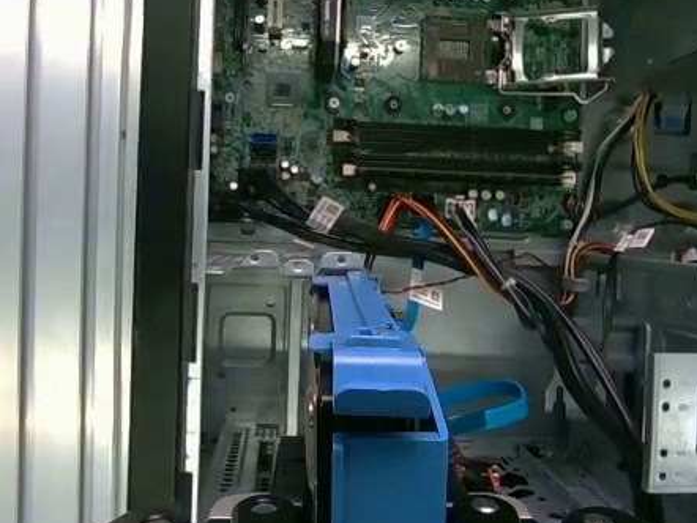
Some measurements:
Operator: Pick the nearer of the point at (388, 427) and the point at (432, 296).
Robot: The point at (388, 427)
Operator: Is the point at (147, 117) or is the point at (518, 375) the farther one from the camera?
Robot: The point at (518, 375)
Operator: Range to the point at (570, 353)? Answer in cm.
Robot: About 32.9 centimeters
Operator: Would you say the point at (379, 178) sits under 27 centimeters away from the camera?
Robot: No
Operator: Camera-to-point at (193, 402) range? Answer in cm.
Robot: About 25.4 centimeters
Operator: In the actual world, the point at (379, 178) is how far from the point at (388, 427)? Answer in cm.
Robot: About 29.2 centimeters
